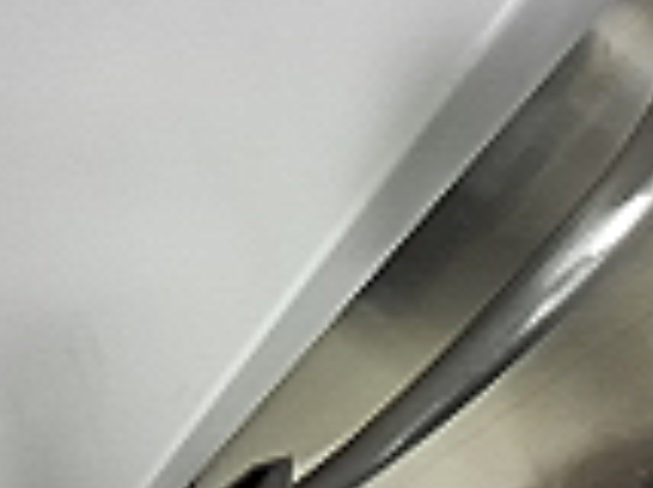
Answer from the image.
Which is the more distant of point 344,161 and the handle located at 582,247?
point 344,161

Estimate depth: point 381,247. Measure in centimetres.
18.0

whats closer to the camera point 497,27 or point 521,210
point 497,27

